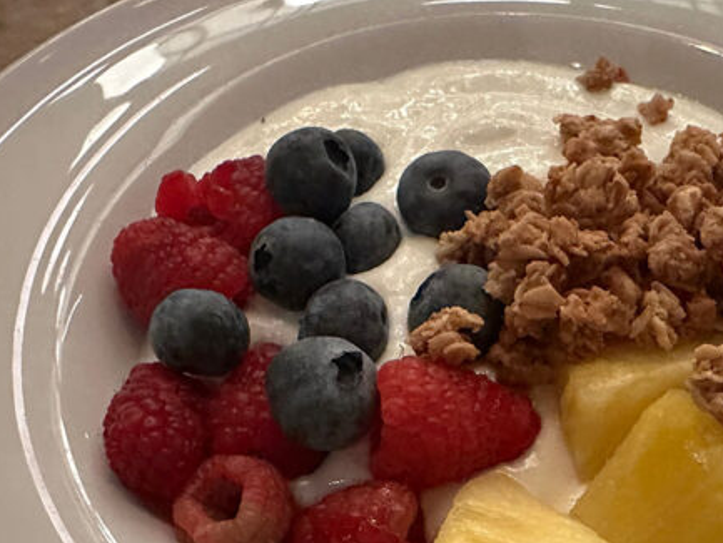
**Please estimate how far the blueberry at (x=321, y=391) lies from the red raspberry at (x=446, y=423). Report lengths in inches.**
0.7 inches

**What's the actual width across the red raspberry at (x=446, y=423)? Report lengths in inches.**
0.7 inches

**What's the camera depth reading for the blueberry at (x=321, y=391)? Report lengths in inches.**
8.5 inches

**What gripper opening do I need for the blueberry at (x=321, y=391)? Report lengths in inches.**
0.6 inches

